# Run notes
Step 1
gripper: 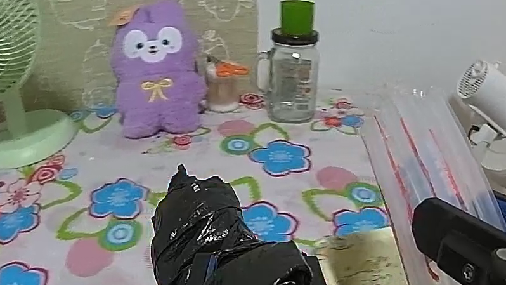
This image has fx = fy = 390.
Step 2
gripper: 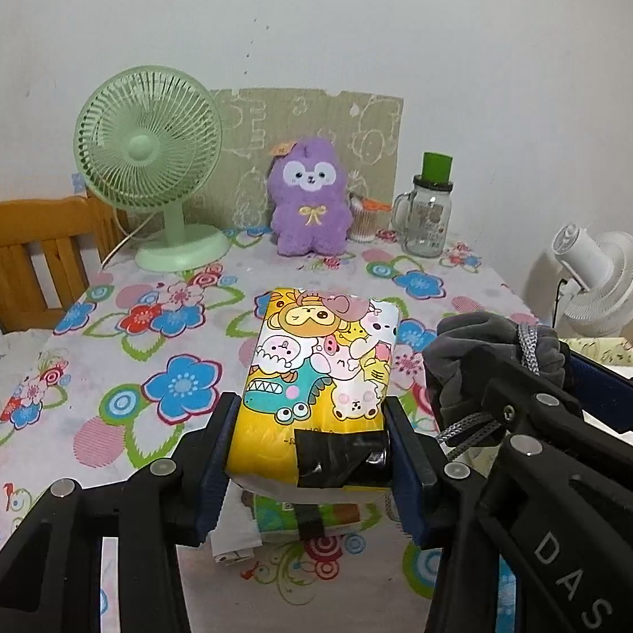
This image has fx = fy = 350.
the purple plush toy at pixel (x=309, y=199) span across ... 13 centimeters
